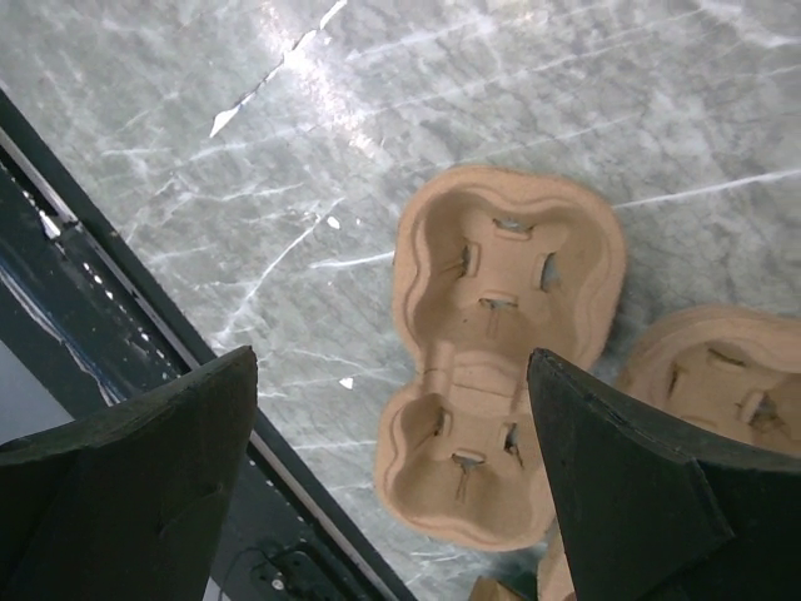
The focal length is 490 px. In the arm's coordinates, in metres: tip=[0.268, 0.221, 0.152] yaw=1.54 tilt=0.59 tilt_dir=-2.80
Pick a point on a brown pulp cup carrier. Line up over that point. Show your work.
Brown pulp cup carrier: at (510, 257)
Where the gripper would land: (456, 261)
Error right in the image ≈ 0.027 m
Error up in the image ≈ 0.000 m
Image right, in the arm's axes = (cos(yaw), sin(yaw)) = (cos(1.54), sin(1.54)) = (0.031, 1.000)
Image up, in the arm's axes = (-sin(yaw), cos(yaw)) = (-1.000, 0.031)
Move = error right · image right + error up · image up = 0.027 · (0.031, 1.000) + 0.000 · (-1.000, 0.031) = (0.001, 0.027) m
Target = tip + move = (0.268, 0.221) + (0.001, 0.027) = (0.269, 0.248) m
Length of the move = √(0.001² + 0.027²) = 0.027 m
Lined up before the move (within 0.02 m)? 0.027 ≥ 0.02, so no
